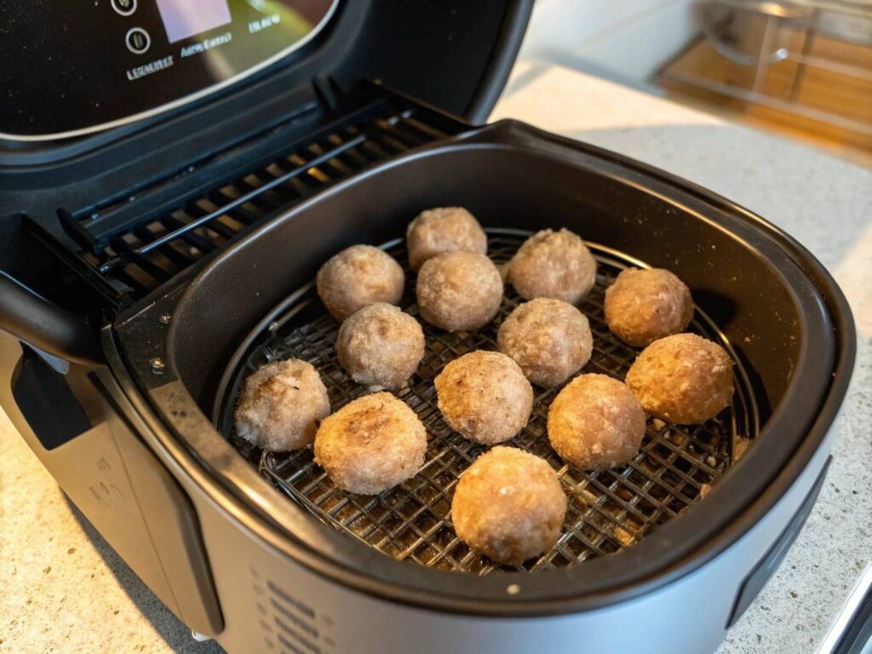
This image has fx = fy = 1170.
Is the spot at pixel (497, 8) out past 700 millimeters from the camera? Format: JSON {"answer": false}
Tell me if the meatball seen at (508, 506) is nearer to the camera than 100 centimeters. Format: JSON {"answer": true}
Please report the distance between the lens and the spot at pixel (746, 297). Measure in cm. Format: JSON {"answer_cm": 47.3}
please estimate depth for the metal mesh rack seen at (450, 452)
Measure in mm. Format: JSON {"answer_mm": 454}
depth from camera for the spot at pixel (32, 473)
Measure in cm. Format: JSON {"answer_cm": 51.6}
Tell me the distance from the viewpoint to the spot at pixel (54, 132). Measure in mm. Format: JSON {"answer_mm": 459}
